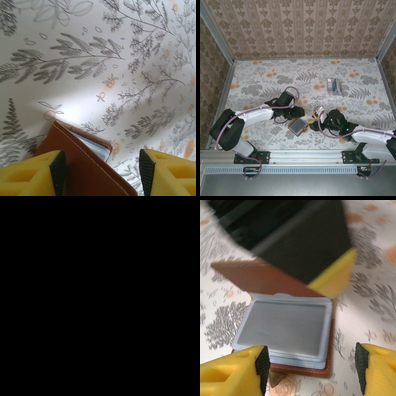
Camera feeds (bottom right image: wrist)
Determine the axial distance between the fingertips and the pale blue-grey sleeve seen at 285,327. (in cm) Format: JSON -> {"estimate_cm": 8.3}
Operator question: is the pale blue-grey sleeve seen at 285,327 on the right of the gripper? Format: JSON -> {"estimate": false}
